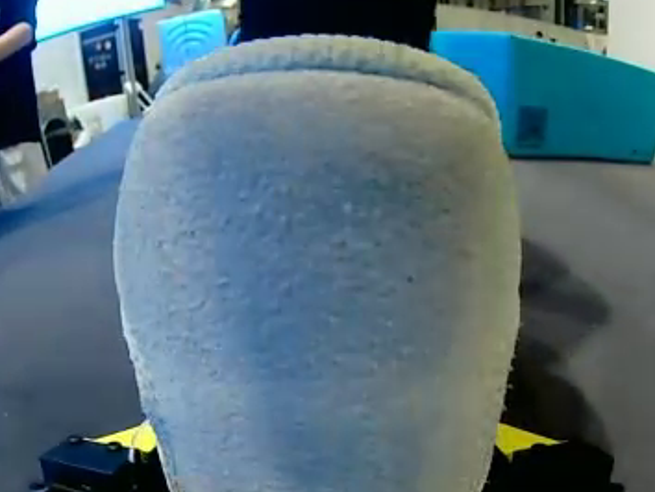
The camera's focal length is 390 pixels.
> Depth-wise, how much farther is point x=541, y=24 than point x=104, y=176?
~4.58 m.
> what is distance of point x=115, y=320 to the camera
~0.19 m.
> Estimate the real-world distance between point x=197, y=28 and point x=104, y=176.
~2.95 m.
